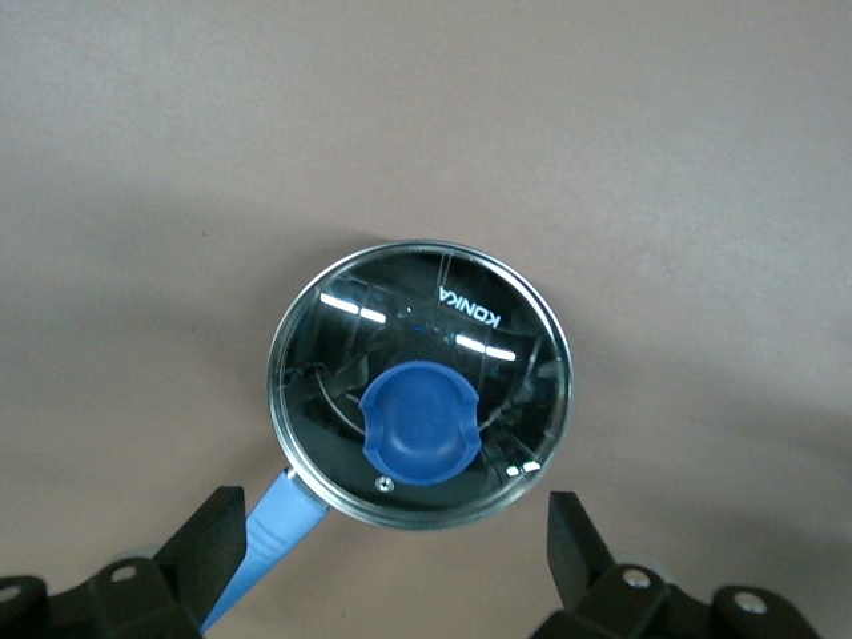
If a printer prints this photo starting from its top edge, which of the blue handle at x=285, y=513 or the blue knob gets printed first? the blue knob
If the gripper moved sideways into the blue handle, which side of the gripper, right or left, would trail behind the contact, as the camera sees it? right
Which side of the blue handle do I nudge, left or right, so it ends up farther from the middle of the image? right
